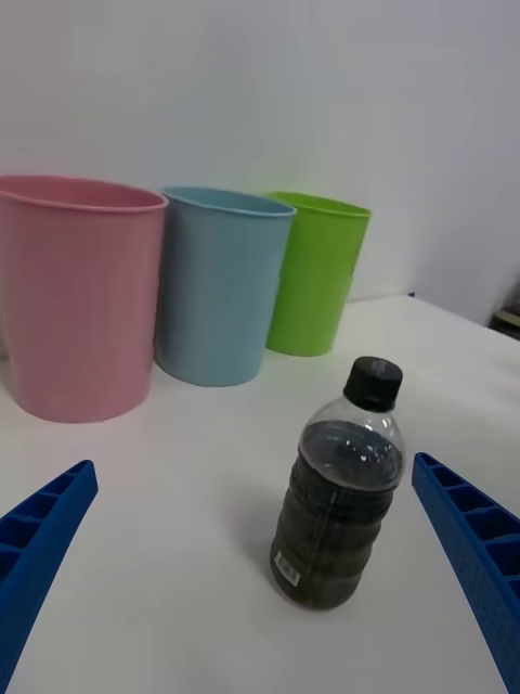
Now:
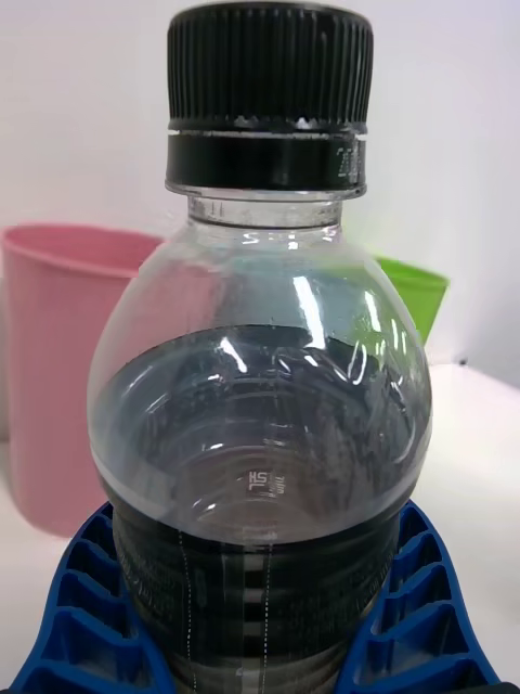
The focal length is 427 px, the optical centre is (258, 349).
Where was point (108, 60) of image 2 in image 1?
[56, 31]
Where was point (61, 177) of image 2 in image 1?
[27, 136]
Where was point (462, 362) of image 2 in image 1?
[410, 294]
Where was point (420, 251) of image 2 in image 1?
[358, 190]
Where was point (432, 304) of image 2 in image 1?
[355, 233]
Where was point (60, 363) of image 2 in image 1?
[41, 282]
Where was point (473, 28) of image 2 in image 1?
out of view
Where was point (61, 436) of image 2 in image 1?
[48, 340]
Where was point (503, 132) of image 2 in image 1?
[428, 76]
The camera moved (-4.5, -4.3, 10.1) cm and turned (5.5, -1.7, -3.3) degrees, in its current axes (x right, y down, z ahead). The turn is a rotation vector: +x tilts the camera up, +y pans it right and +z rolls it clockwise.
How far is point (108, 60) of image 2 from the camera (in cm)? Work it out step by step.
Same point in image 1: (56, 31)
Lens distortion: small
With the camera's turn undone = (56, 31) rotated by (-5.5, 1.7, 3.3) degrees = (99, 84)
Disparity in y = 84 − 60 = 24 px
Pixels from centre = 84 − 349 = -265 px
Depth = (focal length × move down − pixels from centre × move ahead) / disparity = (427 × (-4.3) − (-265) × 10.1) / 24 = (-1836.1 − (-2676.5)) / 24 = 840.4 / 24 = 35.0 cm
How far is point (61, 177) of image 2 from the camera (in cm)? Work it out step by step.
Same point in image 1: (27, 136)
Lens distortion: small
With the camera's turn undone = (27, 136) rotated by (-5.5, 1.7, 3.3) degrees = (63, 176)
Disparity in x = 63 − 61 = 2 px, too small to triangulate
Estimated depth ≈ 36.7 cm
